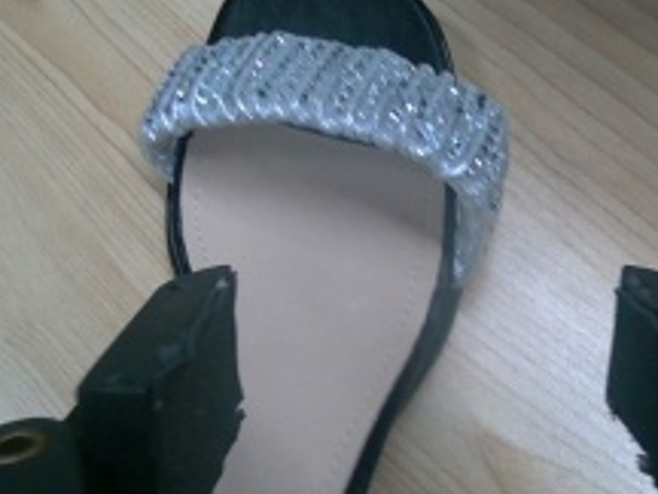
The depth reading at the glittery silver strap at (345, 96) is 159mm.
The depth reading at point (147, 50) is 229mm.
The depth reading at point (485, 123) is 159mm.
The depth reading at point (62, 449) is 67mm.
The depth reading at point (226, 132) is 195mm.
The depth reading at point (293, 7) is 201mm.
